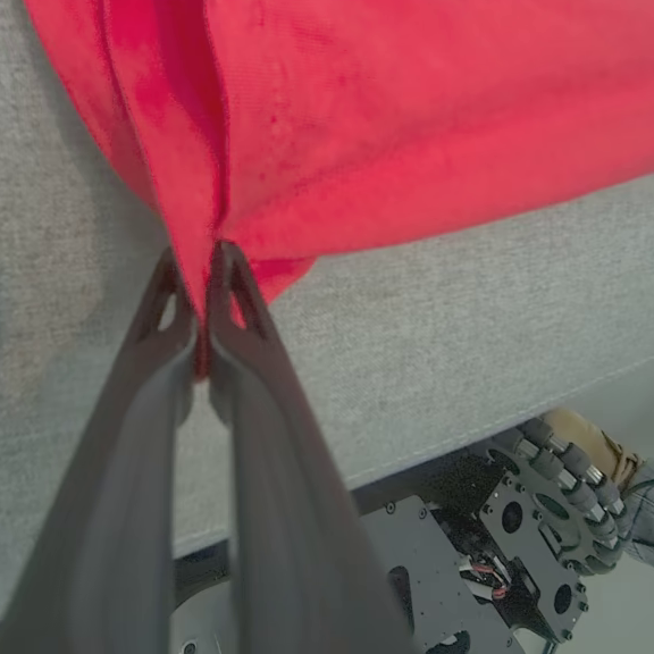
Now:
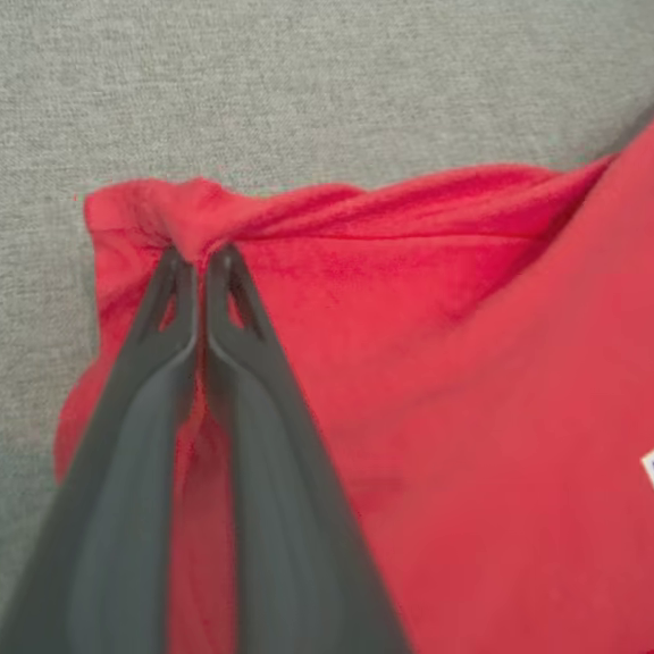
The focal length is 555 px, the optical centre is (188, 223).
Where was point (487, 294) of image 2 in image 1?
out of view
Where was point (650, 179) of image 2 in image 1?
out of view
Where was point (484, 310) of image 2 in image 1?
out of view
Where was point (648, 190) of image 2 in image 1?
out of view
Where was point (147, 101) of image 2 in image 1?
out of view
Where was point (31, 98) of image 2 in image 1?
out of view
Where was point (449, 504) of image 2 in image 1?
out of view
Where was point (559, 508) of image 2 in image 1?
out of view
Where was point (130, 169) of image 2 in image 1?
out of view
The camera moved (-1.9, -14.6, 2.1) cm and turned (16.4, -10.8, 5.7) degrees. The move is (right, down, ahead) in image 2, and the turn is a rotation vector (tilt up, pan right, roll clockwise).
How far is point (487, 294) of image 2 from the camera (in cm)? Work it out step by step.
Same point in image 1: out of view, so can't triangulate
Depth ≈ 15.8 cm
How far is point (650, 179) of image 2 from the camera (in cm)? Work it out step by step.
Same point in image 1: out of view, so can't triangulate
Depth ≈ 17.8 cm
